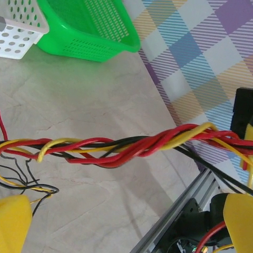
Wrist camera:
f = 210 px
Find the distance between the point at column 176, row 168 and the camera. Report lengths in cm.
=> 56.0 cm
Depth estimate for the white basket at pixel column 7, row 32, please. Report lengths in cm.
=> 26.9 cm
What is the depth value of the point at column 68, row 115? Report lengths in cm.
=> 36.7 cm
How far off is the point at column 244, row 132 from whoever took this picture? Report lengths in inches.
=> 7.8 in
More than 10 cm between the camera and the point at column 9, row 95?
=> Yes
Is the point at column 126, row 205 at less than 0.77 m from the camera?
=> Yes
